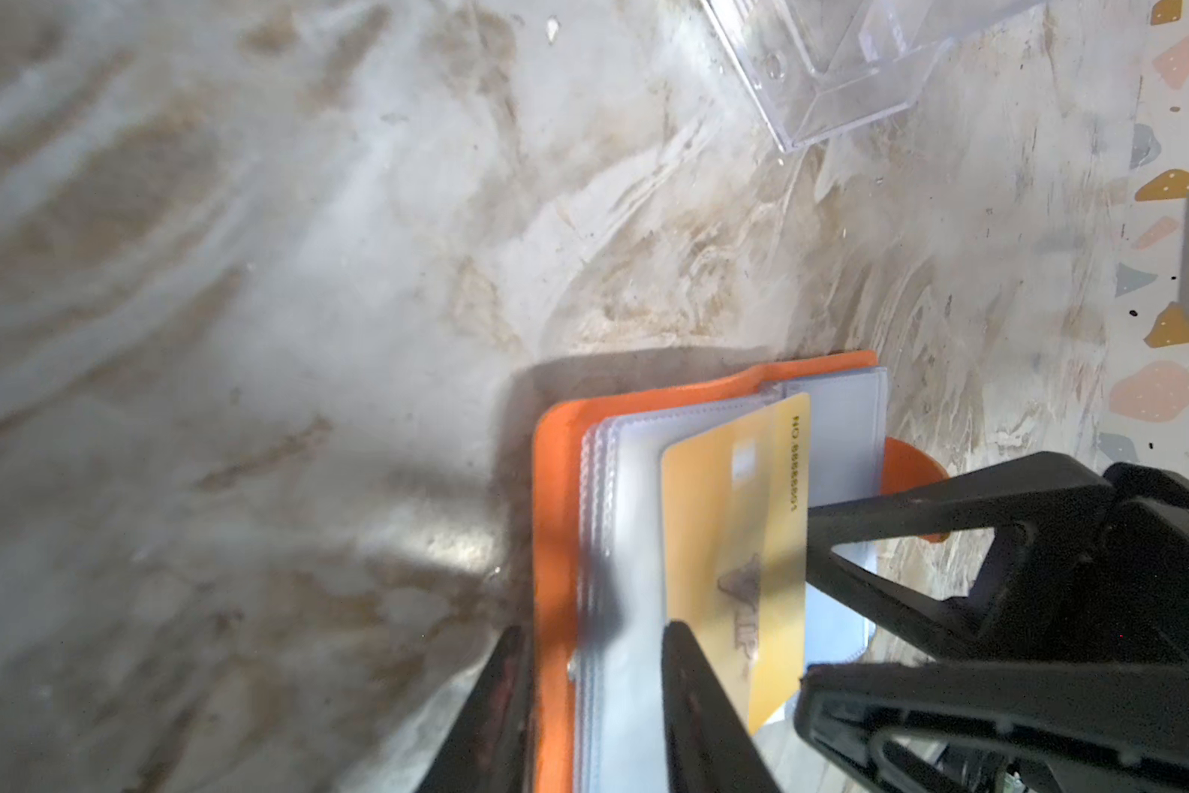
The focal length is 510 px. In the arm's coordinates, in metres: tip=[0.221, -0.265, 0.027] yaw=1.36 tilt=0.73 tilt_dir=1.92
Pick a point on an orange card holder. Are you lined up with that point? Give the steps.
Orange card holder: at (555, 520)
Going straight down, the gripper lands at: (567, 642)
Error right in the picture: about -0.001 m
Error up in the picture: about 0.023 m
Picture right, in the arm's axes = (cos(yaw), sin(yaw)) = (cos(1.36), sin(1.36)) = (0.209, 0.978)
Picture up, in the arm's axes = (-sin(yaw), cos(yaw)) = (-0.978, 0.209)
Move = error right * picture right + error up * picture up = -0.001 * (0.209, 0.978) + 0.023 * (-0.978, 0.209) = (-0.023, 0.004) m
Target = tip + move = (0.221, -0.265) + (-0.023, 0.004) = (0.198, -0.261) m
Length of the move = sqrt((-0.023)^2 + 0.004^2) = 0.023 m
Lined up (within 0.02 m)? 0.023 >= 0.02, so no
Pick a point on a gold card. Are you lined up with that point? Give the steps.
Gold card: at (735, 520)
Going straight down, the gripper lands at: (567, 642)
Error right in the picture: about 0.045 m
Error up in the picture: about 0.014 m
Picture right, in the arm's axes = (cos(yaw), sin(yaw)) = (cos(1.36), sin(1.36)) = (0.209, 0.978)
Picture up, in the arm's axes = (-sin(yaw), cos(yaw)) = (-0.978, 0.209)
Move = error right * picture right + error up * picture up = 0.045 * (0.209, 0.978) + 0.014 * (-0.978, 0.209) = (-0.004, 0.047) m
Target = tip + move = (0.221, -0.265) + (-0.004, 0.047) = (0.217, -0.218) m
Length of the move = sqrt((-0.004)^2 + 0.047^2) = 0.047 m
Lined up (within 0.02 m)? 0.047 >= 0.02, so no
